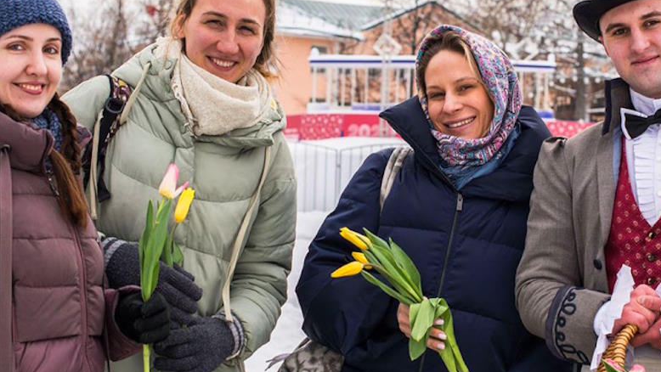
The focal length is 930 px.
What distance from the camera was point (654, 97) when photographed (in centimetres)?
248

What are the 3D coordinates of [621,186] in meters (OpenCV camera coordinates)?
(0.77, 0.00, 2.42)

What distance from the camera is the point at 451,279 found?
104 inches

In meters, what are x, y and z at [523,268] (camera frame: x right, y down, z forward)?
(0.53, 0.23, 2.50)

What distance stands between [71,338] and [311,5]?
176ft

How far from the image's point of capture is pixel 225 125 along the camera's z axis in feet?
9.04

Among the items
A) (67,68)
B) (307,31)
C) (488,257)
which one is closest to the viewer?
(488,257)

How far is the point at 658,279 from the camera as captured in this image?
2.32m

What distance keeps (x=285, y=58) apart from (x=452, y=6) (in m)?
32.2

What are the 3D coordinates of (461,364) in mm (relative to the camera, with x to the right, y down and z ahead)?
(335, 457, 2347)

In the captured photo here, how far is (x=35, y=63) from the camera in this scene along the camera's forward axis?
7.38 feet

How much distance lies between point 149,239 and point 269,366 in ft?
2.98

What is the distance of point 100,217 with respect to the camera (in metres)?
2.71

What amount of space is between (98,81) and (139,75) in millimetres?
122

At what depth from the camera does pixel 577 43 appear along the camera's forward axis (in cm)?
3103

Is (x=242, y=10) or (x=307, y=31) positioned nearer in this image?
(x=242, y=10)

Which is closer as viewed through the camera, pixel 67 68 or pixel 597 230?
pixel 597 230

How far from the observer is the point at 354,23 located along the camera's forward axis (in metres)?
53.6

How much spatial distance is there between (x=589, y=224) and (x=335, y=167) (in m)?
10.1

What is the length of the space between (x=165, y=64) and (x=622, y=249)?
1440 millimetres

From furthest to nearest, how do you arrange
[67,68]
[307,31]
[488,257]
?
1. [307,31]
2. [67,68]
3. [488,257]

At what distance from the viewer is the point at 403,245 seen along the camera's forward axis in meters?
2.71

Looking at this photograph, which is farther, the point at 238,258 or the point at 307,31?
the point at 307,31
